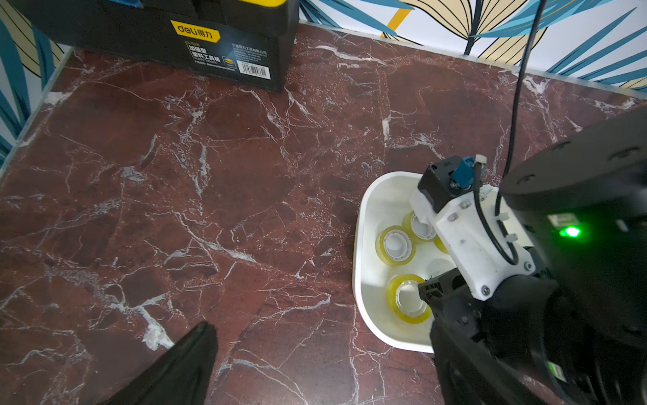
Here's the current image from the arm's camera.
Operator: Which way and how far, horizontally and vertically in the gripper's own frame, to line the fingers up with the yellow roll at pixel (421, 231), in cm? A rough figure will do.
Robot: Move 13 centimetres right and 8 centimetres down.
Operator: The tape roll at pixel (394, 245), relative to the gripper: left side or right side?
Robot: Confirmed: right.
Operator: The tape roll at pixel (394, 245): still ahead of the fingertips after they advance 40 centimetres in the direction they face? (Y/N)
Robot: N
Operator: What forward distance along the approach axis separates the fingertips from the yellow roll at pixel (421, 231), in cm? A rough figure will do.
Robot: Still 18 centimetres.
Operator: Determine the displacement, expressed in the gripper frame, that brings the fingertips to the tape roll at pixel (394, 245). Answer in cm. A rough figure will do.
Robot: Move the gripper 9 centimetres right, 9 centimetres down and 17 centimetres forward.
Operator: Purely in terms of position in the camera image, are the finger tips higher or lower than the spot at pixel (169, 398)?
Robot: The finger tips are higher in the camera image.
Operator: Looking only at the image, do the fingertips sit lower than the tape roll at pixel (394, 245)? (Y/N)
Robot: Y.
